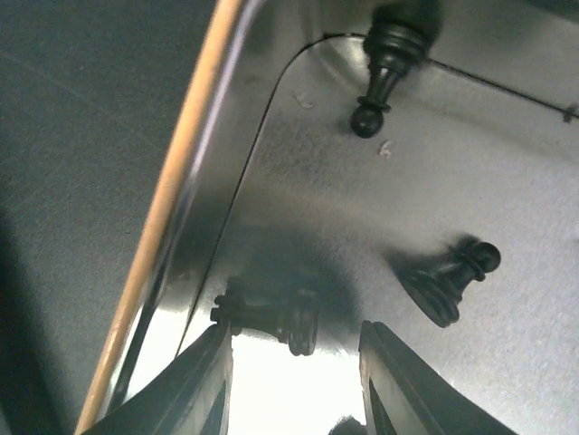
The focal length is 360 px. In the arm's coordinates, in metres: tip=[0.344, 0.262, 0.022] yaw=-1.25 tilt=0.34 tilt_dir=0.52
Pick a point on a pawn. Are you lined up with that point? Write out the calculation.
Pawn: at (435, 287)
Where the gripper would land: (296, 342)
Offset right in the picture ~ 0.038 m
Offset up in the picture ~ 0.015 m
Picture right, in the arm's axes = (cos(yaw), sin(yaw)) = (cos(-1.25), sin(-1.25)) = (0.315, -0.949)
Picture up, in the arm's axes = (-sin(yaw), cos(yaw)) = (0.949, 0.315)
Move = offset right * picture right + offset up * picture up = 0.038 * (0.315, -0.949) + 0.015 * (0.949, 0.315) = (0.026, -0.031) m
New position = tip + move = (0.344, 0.262) + (0.026, -0.031) = (0.370, 0.231) m
Distance to move = sqrt(0.026**2 + (-0.031)**2) = 0.040 m
Lined up (within 0.02 m)? 0.040 >= 0.02, so no
